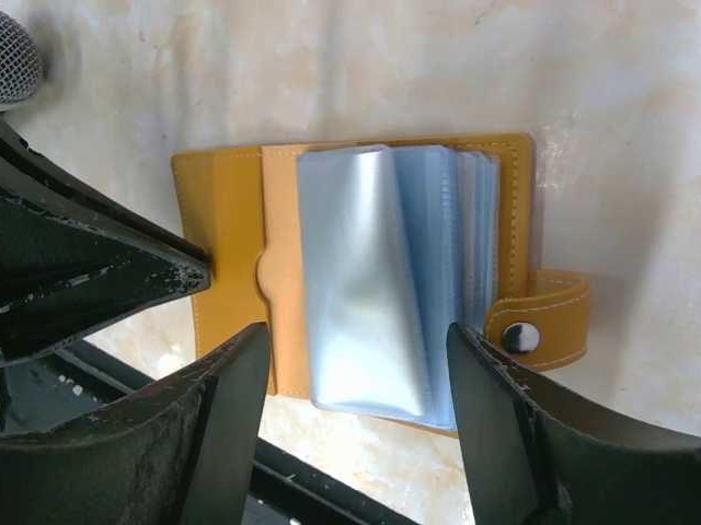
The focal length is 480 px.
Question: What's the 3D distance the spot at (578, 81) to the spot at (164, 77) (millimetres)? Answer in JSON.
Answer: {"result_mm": 176}

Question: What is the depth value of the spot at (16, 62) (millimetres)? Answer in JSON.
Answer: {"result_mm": 243}

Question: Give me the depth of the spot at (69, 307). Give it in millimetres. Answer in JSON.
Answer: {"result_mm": 183}

